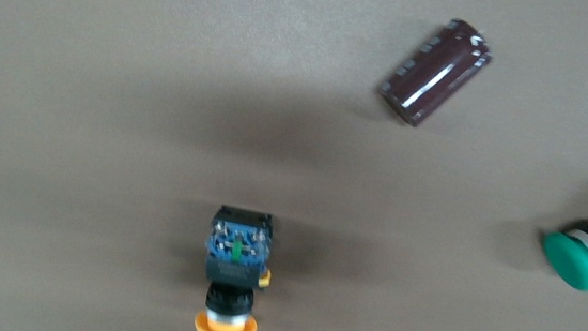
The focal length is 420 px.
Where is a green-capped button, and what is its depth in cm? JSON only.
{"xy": [582, 253], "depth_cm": 23.8}
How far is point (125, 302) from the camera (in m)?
0.281
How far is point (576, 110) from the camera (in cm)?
23.7
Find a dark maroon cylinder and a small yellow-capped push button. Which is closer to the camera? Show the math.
Dark maroon cylinder: pixel (438, 70), depth ≈ 20.8 cm
Small yellow-capped push button: pixel (234, 271), depth ≈ 24.0 cm
Compare the depths: 20.8 < 24.0
Closer: dark maroon cylinder
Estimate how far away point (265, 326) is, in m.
0.286
